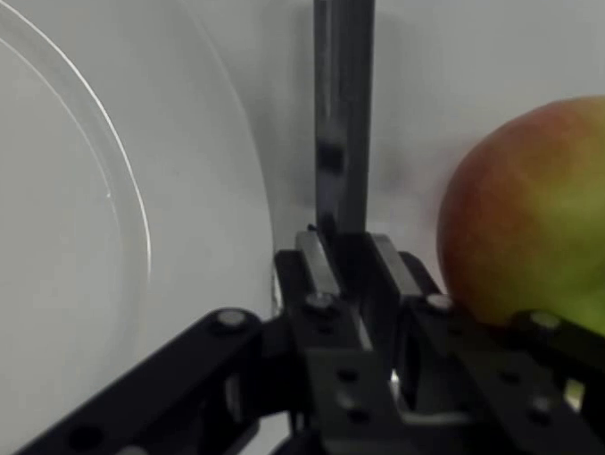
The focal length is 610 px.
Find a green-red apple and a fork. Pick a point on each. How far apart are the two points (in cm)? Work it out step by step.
Green-red apple: pixel (599, 210), depth ≈ 12.3 cm
Fork: pixel (344, 68), depth ≈ 16.2 cm
Offset in the image plane ≈ 5.7 cm
Depth offset = 16.2 - 12.3 = 3.9 cm
Straight-line distance = √(offset in the image plane² + depth offset²) = √(5.7² + 3.9²) = 6.9 cm
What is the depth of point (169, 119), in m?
0.186
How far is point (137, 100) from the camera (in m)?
0.184
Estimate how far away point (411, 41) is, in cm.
17.9
